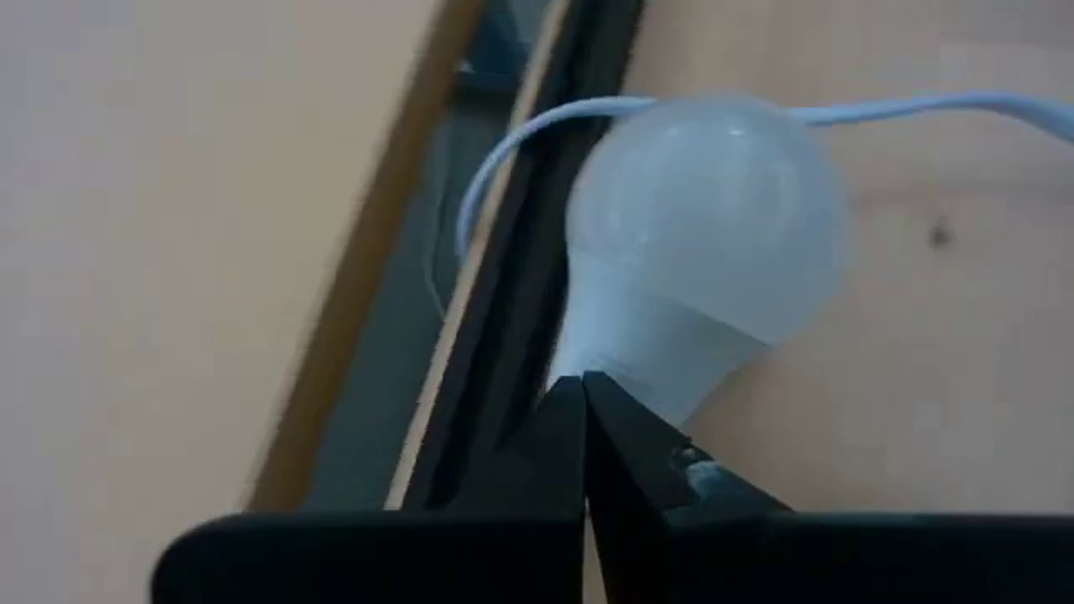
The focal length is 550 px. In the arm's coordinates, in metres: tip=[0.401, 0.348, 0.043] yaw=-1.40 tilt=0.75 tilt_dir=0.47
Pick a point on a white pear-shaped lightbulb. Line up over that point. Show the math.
White pear-shaped lightbulb: pixel (707, 210)
Going straight down, the gripper lands at: (613, 423)
Offset right in the picture ~ 0.025 m
Offset up in the picture ~ 0.033 m
Picture right, in the arm's axes = (cos(yaw), sin(yaw)) = (cos(-1.40), sin(-1.40)) = (0.170, -0.985)
Picture up, in the arm's axes = (-sin(yaw), cos(yaw)) = (0.985, 0.170)
Move = offset right * picture right + offset up * picture up = 0.025 * (0.170, -0.985) + 0.033 * (0.985, 0.170) = (0.037, -0.019) m
Goal = tip + move = (0.401, 0.348) + (0.037, -0.019) = (0.438, 0.329) m
Length of the move = sqrt(0.037**2 + (-0.019)**2) = 0.042 m
Lined up already (within 0.02 m)? 0.042 >= 0.02, so no
